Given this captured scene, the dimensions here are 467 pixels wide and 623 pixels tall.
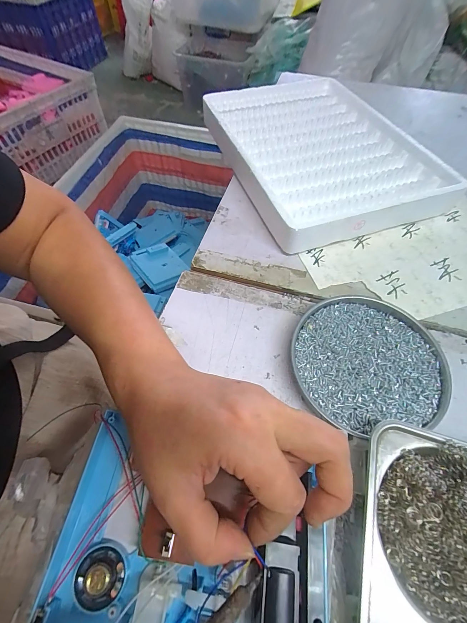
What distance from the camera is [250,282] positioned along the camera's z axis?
324 mm

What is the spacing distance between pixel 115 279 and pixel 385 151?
0.408 meters

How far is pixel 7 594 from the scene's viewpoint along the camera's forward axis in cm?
23.1

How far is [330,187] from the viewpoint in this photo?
36.7 centimetres

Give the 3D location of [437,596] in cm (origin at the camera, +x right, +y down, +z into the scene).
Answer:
(12.1, 16.9, 16.8)

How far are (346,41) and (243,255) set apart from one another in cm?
149.1

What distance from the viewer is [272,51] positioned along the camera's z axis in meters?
1.509

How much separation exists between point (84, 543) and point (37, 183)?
28.9cm

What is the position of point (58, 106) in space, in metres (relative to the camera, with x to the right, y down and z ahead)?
(-0.770, -0.902, 1.243)

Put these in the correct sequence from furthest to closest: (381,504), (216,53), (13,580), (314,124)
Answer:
(216,53) > (314,124) > (13,580) > (381,504)

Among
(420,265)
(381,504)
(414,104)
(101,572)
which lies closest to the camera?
(101,572)

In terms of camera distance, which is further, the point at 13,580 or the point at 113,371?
the point at 13,580

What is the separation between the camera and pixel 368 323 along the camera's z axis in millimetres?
289

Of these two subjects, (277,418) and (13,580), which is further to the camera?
(13,580)

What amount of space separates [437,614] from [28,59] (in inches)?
87.91

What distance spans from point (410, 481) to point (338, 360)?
0.353ft

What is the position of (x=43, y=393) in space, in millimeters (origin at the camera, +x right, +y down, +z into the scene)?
(-218, 94, 325)

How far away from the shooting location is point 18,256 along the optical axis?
24.7 cm

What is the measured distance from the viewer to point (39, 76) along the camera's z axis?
1434 mm

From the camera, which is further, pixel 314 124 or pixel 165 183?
pixel 165 183

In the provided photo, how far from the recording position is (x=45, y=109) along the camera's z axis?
1.176 meters

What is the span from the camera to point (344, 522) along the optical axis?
21.1 cm

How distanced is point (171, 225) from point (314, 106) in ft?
2.023
